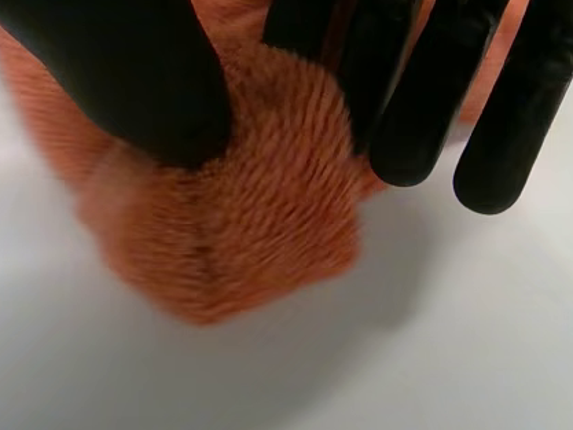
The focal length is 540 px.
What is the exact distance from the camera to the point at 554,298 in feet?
0.564

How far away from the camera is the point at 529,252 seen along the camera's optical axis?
18.1cm

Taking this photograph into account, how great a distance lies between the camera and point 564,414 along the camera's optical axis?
5.67 inches

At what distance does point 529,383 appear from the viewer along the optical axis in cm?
14.7

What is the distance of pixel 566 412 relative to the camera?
0.145m

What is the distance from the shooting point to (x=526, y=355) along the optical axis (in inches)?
6.01

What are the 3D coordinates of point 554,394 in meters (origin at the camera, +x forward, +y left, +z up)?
(0.147, -0.075, -0.050)

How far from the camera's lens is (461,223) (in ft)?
0.572

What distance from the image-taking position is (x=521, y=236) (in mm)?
185

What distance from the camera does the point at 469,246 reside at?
17.0 centimetres
